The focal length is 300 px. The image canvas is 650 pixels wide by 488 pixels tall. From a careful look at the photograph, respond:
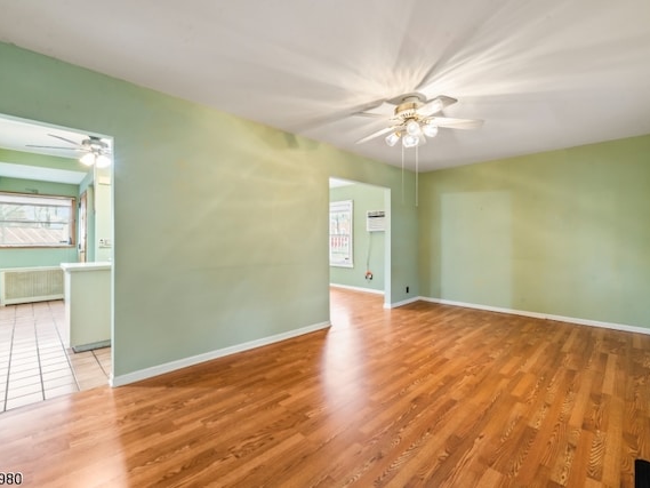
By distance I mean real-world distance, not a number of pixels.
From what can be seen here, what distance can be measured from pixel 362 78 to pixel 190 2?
130cm

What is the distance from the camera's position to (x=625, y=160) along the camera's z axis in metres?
3.96

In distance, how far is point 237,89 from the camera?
106 inches

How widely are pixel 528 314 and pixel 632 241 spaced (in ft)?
5.36

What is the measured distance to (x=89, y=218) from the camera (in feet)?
19.1

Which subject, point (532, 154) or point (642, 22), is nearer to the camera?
point (642, 22)

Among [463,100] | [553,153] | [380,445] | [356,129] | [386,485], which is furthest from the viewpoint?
[553,153]

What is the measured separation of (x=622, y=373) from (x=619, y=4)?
2959mm

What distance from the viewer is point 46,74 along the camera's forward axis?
222 cm

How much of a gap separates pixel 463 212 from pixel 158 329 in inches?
197

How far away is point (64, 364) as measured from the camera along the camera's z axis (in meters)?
2.98

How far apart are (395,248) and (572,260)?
2.57m

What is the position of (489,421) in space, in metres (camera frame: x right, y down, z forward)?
(1.12, 1.21, 2.06)

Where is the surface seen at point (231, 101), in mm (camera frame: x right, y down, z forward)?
(-902, -1375, 2922)

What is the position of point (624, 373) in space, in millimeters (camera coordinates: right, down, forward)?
(2752, 1187, 2767)

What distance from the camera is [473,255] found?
533cm

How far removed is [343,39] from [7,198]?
734 cm

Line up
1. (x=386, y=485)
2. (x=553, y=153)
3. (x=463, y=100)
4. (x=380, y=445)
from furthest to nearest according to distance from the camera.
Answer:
1. (x=553, y=153)
2. (x=463, y=100)
3. (x=380, y=445)
4. (x=386, y=485)

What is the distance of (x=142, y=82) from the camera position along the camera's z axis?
103 inches

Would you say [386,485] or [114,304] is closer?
[386,485]

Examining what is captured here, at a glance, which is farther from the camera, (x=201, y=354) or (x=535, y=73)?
(x=201, y=354)

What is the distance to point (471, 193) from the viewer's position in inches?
210

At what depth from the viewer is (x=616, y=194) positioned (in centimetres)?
404
